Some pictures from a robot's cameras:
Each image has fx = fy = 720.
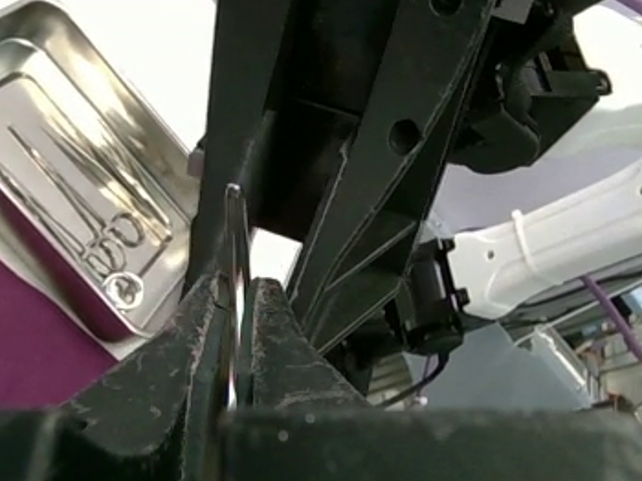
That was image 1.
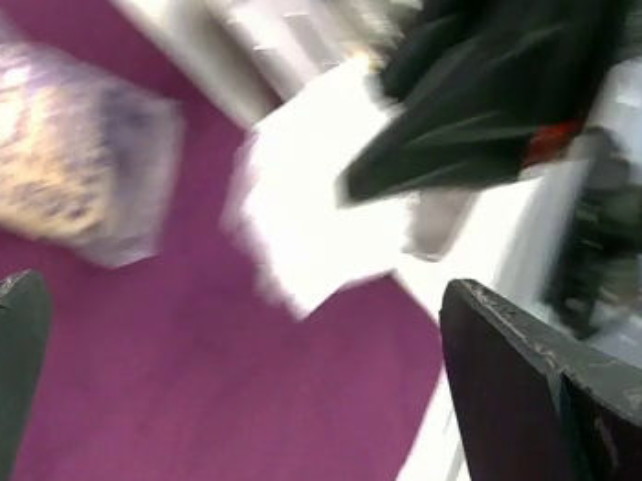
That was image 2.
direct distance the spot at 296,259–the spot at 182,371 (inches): 6.1
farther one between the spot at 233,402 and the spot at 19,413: spot at 233,402
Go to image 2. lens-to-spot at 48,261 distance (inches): 13.6
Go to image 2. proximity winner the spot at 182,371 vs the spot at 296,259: spot at 296,259
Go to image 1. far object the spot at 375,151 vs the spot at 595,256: spot at 595,256
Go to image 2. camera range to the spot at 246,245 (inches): 16.6
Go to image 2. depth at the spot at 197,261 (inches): 15.7
